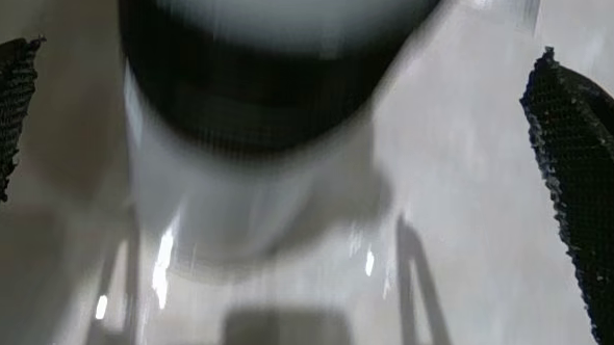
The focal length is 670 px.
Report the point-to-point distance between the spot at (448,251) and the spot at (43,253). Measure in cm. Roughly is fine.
Roughly 16 centimetres
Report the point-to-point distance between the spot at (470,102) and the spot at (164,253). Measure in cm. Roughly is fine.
Roughly 15 centimetres
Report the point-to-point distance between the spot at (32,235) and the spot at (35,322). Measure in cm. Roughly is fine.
Roughly 3 centimetres
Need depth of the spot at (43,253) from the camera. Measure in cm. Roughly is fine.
Roughly 26 centimetres
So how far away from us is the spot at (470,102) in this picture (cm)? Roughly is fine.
Roughly 31 centimetres
